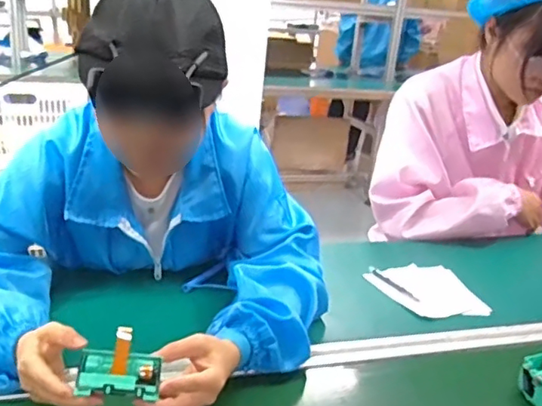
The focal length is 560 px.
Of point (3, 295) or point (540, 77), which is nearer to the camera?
point (3, 295)

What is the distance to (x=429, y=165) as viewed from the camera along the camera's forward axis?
3.529 feet

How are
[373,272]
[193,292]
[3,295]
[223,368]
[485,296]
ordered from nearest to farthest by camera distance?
[223,368] < [3,295] < [193,292] < [373,272] < [485,296]

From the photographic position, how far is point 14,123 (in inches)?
73.58

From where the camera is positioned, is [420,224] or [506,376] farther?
[420,224]

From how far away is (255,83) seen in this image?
4.706 feet

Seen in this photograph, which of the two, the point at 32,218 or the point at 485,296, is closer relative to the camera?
the point at 32,218

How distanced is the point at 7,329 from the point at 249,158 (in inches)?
14.88

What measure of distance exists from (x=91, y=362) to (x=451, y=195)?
2.559 feet

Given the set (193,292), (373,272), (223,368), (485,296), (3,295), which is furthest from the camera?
(485,296)

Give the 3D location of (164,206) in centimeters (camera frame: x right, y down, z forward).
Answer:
(-15.1, 0.5, 78.0)

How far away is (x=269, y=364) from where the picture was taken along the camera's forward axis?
632mm

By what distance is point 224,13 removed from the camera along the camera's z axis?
1351 millimetres

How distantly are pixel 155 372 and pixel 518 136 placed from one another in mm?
876

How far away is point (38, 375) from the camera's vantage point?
0.500 meters

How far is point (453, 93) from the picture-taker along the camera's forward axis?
109.8 centimetres

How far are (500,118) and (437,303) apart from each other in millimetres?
447

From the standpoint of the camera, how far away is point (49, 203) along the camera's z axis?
2.398ft

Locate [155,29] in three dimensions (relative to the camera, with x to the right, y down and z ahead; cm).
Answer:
(-12.0, -17.9, 57.8)

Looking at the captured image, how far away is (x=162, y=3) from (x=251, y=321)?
360 millimetres

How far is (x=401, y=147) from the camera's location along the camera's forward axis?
109.3 cm

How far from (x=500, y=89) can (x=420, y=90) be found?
14.2cm

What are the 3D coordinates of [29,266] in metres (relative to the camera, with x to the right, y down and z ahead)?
(-0.322, 0.085, 0.726)
